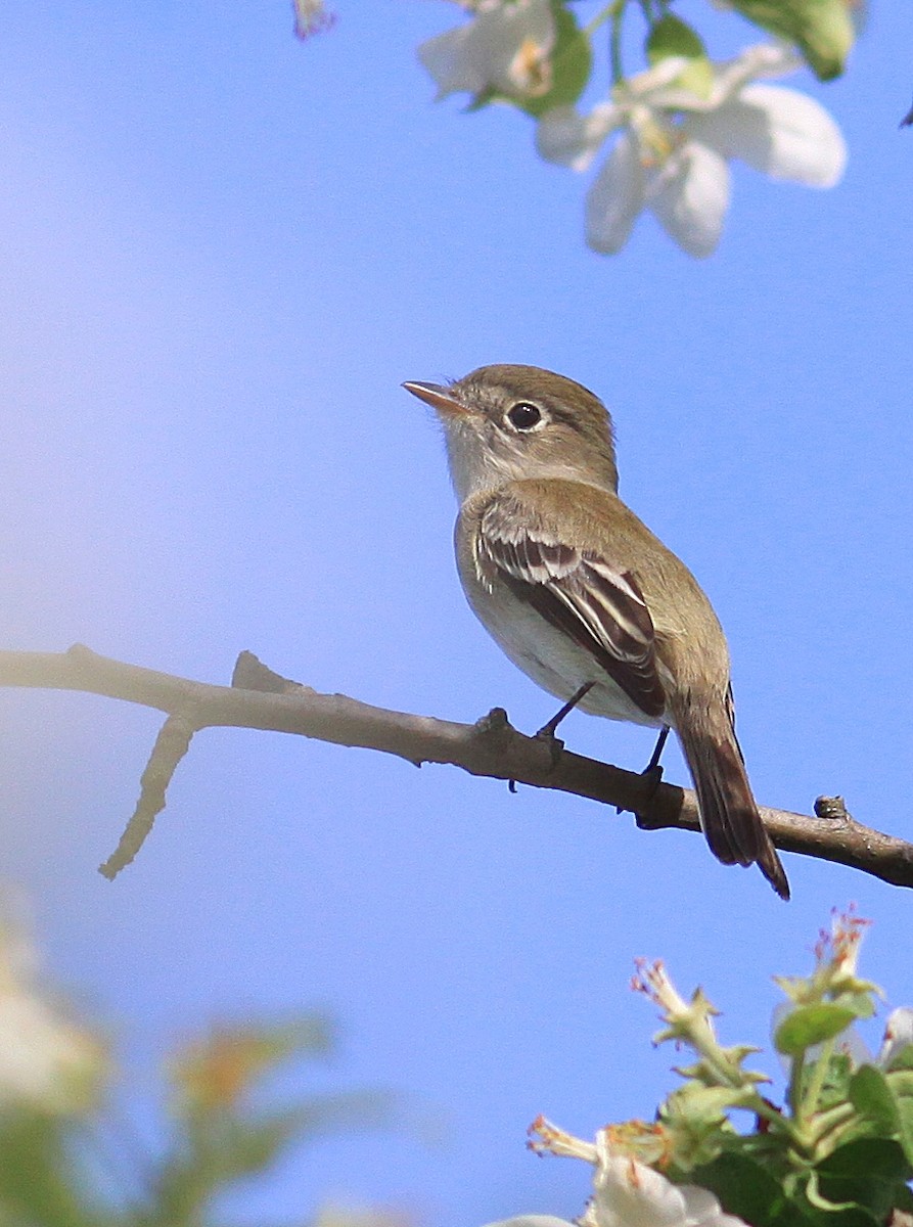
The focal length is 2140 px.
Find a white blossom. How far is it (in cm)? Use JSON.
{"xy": [693, 145], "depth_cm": 31.9}
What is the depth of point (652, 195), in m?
0.320
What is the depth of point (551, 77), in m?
0.313
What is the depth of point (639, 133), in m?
0.318
